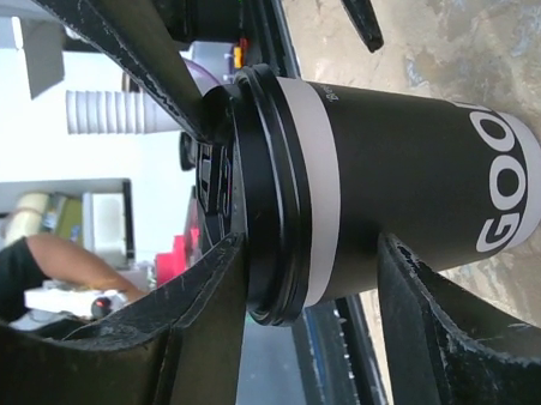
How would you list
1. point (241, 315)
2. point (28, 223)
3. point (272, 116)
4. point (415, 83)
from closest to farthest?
point (241, 315), point (272, 116), point (415, 83), point (28, 223)

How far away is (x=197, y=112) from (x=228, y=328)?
0.084 meters

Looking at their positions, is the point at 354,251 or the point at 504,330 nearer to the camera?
the point at 504,330

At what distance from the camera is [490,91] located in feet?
0.648

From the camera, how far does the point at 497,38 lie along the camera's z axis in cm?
19.0

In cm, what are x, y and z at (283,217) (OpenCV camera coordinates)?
(0.4, 0.4, 13.1)

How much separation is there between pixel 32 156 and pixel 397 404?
278.8 centimetres

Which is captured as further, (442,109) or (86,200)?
(86,200)

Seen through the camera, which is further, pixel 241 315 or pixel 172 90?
pixel 172 90

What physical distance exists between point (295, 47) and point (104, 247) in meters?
2.376

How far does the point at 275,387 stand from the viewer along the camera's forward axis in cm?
55.3

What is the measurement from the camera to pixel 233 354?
10.5cm

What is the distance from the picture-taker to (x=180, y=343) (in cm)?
6.9

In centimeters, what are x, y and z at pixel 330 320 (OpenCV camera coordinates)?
(5.0, 9.6, 38.7)

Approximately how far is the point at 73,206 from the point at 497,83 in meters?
2.717

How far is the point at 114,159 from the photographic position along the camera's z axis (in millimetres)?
2673

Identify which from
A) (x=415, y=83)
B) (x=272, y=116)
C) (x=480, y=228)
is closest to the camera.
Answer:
(x=272, y=116)

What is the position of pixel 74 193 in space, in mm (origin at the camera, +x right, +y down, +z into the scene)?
(-1055, -52, 2677)

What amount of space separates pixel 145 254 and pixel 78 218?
1.367ft

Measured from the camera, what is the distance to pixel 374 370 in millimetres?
329

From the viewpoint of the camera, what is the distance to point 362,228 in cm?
14.1

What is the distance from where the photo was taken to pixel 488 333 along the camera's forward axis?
0.227 ft

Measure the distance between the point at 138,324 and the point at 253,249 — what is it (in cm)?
5.9
